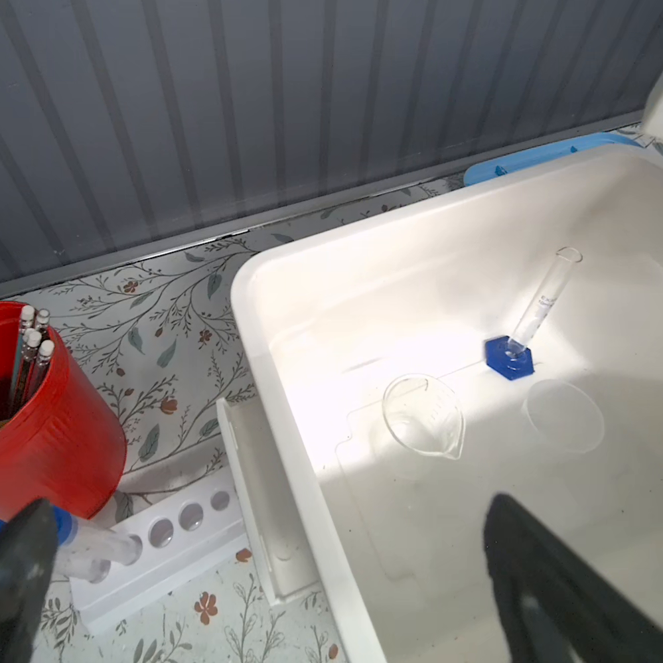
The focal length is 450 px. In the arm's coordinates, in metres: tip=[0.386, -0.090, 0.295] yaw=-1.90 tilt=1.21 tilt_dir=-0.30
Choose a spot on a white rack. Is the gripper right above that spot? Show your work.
White rack: at (155, 573)
Spot straight below the gripper: (298, 650)
Gap right in the picture ≈ -0.093 m
Gap up in the picture ≈ 0.036 m
Picture right, in the arm's axes = (cos(yaw), sin(yaw)) = (cos(-1.90), sin(-1.90)) = (-0.323, -0.946)
Picture up, in the arm's axes = (-sin(yaw), cos(yaw)) = (0.946, -0.323)
Move = gap right * picture right + gap up * picture up = -0.093 * (-0.323, -0.946) + 0.036 * (0.946, -0.323) = (0.064, 0.076) m
New position = tip + move = (0.386, -0.090) + (0.064, 0.076) = (0.450, -0.014) m
Length of the move = sqrt(0.064^2 + 0.076^2) = 0.099 m
Lined up (within 0.02 m)? 0.099 >= 0.02, so no
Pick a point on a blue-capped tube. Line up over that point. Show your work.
Blue-capped tube: at (99, 551)
Spot straight below the gripper: (298, 650)
Gap right in the picture ≈ -0.106 m
Gap up in the picture ≈ 0.034 m
Picture right, in the arm's axes = (cos(yaw), sin(yaw)) = (cos(-1.90), sin(-1.90)) = (-0.323, -0.946)
Picture up, in the arm's axes = (-sin(yaw), cos(yaw)) = (0.946, -0.323)
Move = gap right * picture right + gap up * picture up = -0.106 * (-0.323, -0.946) + 0.034 * (0.946, -0.323) = (0.066, 0.089) m
New position = tip + move = (0.386, -0.090) + (0.066, 0.089) = (0.452, -0.001) m
Length of the move = sqrt(0.066^2 + 0.089^2) = 0.111 m
Lined up to begin with (within 0.02 m)? 0.111 >= 0.02, so no
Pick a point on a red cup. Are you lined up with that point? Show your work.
Red cup: at (44, 441)
Spot straight below the gripper: (298, 650)
Gap right in the picture ≈ -0.149 m
Gap up in the picture ≈ 0.087 m
Picture right, in the arm's axes = (cos(yaw), sin(yaw)) = (cos(-1.90), sin(-1.90)) = (-0.323, -0.946)
Picture up, in the arm's axes = (-sin(yaw), cos(yaw)) = (0.946, -0.323)
Move = gap right * picture right + gap up * picture up = -0.149 * (-0.323, -0.946) + 0.087 * (0.946, -0.323) = (0.130, 0.113) m
New position = tip + move = (0.386, -0.090) + (0.130, 0.113) = (0.516, 0.023) m
Length of the move = sqrt(0.130^2 + 0.113^2) = 0.172 m
Lined up (within 0.02 m)? 0.172 >= 0.02, so no
